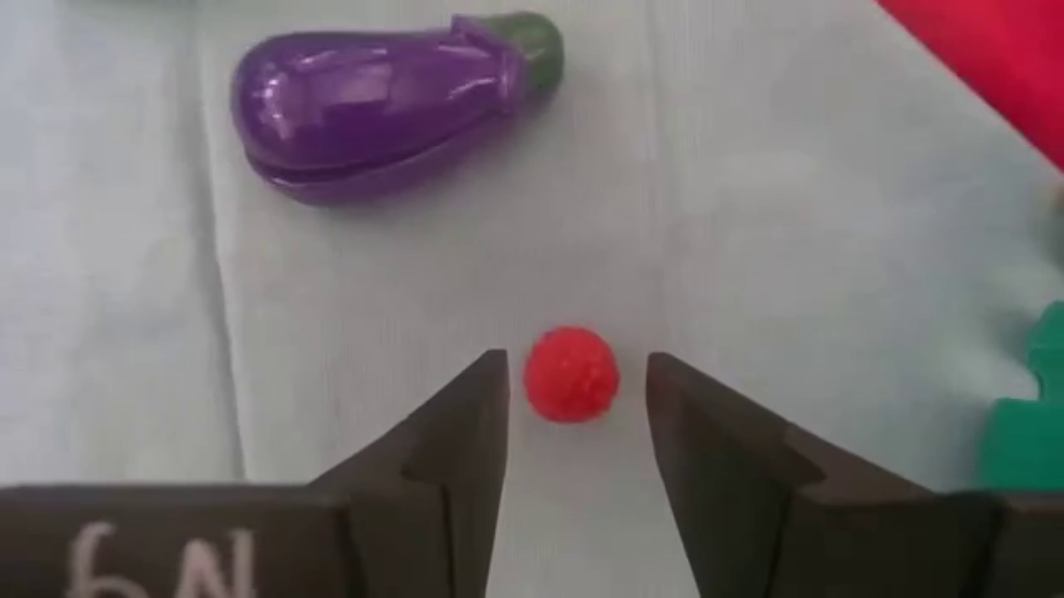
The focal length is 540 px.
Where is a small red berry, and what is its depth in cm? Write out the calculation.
Pixel: (571, 366)
Opposite edges: (524, 375), (619, 375)
Apparent size = 619 - 524 = 95 px
Actual size ≈ 2.2 cm
Distance = focal length * actual size / apparent size = 540 * 2.2 / 95 = 12.5 cm
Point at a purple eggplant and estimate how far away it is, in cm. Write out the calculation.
Pixel: (363, 107)
Opposite edges: (236, 126), (547, 94)
Apparent size = sqrt((547 - 236)^2 + (126 - 94)^2) = 313 px
Actual size ≈ 6.7 cm
Distance = focal length * actual size / apparent size = 540 * 6.7 / 313 = 11.6 cm
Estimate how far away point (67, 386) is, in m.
0.129
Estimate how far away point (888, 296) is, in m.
0.139
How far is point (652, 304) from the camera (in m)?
0.136
